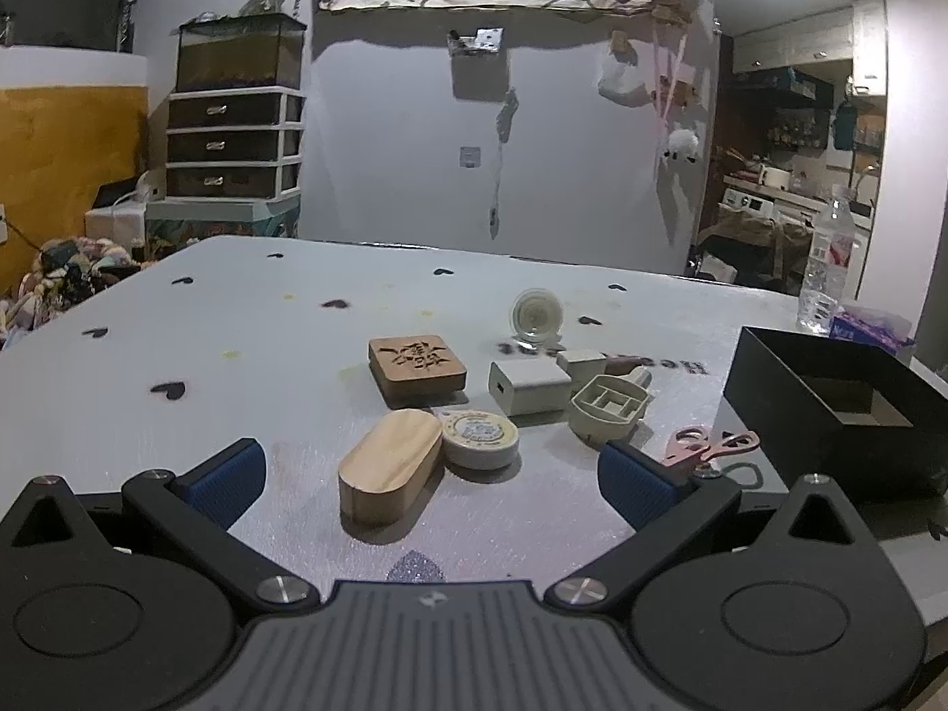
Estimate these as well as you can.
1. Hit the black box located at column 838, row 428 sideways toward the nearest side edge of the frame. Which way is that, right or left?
Right.
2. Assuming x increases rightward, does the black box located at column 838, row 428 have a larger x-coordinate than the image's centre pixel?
Yes.
